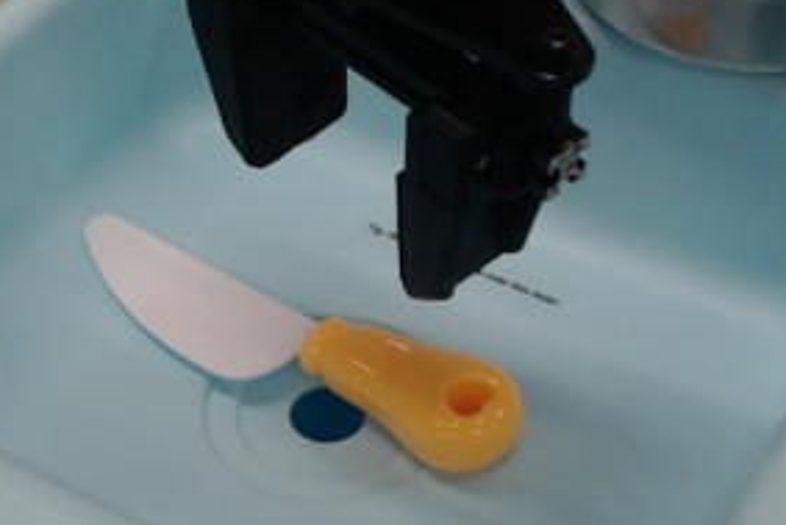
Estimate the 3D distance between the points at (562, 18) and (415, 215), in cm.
4.7
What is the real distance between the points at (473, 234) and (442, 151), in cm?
3.7
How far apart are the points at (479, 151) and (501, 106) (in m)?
0.009
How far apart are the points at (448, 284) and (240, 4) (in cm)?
6.7
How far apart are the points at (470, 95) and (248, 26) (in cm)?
6.0
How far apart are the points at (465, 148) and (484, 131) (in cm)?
0.5
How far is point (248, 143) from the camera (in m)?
0.350
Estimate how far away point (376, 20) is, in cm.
31.1
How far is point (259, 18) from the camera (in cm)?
33.1
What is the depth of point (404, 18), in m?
0.285
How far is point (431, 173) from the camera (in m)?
0.295
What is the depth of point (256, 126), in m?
0.349
